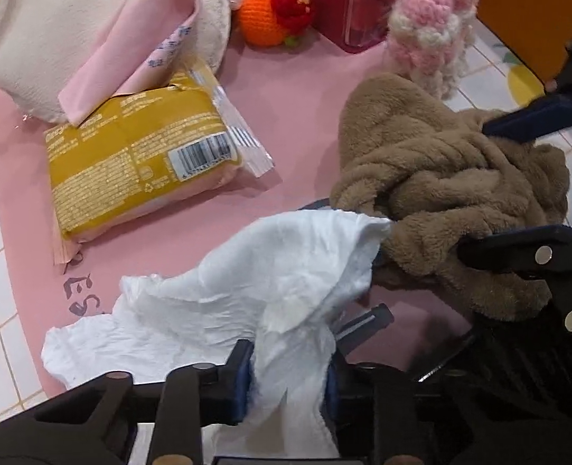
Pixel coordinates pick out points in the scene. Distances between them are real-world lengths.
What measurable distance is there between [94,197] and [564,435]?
0.199m

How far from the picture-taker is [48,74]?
0.590ft

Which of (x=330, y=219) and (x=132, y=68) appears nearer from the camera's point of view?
(x=330, y=219)

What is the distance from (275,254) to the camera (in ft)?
0.426

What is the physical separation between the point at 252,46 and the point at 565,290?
0.217m

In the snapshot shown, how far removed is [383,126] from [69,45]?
0.175 metres

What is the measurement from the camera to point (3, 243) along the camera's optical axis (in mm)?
185

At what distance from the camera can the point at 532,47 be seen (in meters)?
0.226

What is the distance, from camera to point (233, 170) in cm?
18.9

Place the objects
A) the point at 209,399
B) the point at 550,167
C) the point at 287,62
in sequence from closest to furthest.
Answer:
the point at 209,399
the point at 550,167
the point at 287,62

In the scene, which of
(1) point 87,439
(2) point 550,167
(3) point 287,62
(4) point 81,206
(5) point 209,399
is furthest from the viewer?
(3) point 287,62

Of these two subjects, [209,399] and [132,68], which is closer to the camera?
[209,399]

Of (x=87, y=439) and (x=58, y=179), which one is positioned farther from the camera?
(x=58, y=179)

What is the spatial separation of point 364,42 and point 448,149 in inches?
4.96

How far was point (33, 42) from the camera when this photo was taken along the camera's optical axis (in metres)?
0.168

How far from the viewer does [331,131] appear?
0.659ft

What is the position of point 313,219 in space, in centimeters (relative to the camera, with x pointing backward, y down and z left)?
(-13.1, -0.5, -0.9)

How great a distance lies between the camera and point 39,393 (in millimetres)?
155

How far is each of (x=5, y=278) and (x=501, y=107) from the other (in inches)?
12.09

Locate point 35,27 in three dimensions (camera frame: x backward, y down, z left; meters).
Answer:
(-0.165, -0.117, 0.140)

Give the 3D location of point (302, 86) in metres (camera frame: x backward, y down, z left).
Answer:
(-0.213, -0.083, -0.009)

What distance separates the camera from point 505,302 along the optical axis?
0.479ft

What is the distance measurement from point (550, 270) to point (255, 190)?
0.440 feet
